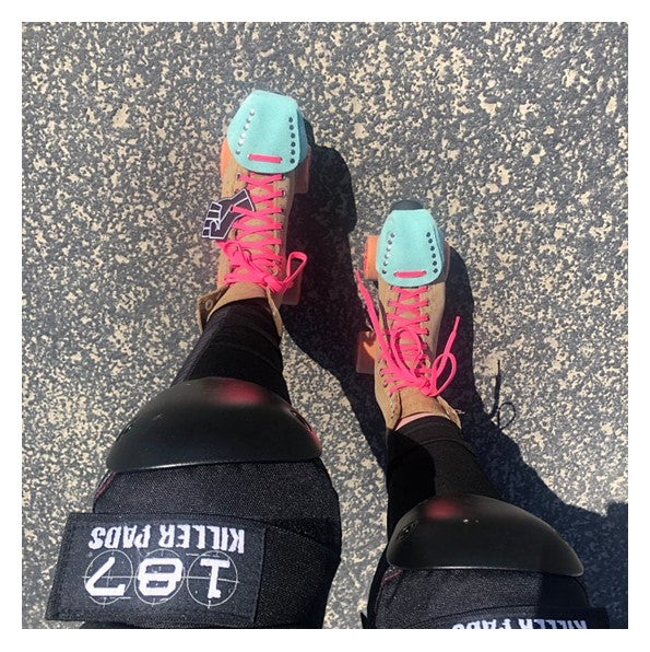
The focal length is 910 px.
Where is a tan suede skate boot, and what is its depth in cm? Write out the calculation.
Position in the image: (258, 205)
Edge pixels: (247, 297), (273, 93)
Span in the image = √((273 − 247)² + (297 − 93)²) = 206 px
Actual span ≈ 22.5 cm
Depth = focal length × actual span ÷ span in the image = 910 × 22.5 ÷ 206 = 99.4 cm
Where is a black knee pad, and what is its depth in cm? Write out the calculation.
Position in the image: (477, 570)
Edge pixels: (381, 563), (580, 581)
Span in the image = √((580 − 381)² + (581 − 563)²) = 200 px
Actual span ≈ 17.0 cm
Depth = focal length × actual span ÷ span in the image = 910 × 17.0 ÷ 200 = 77.3 cm
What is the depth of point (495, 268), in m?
1.045
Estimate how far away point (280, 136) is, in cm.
98.8
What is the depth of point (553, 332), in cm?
105.8
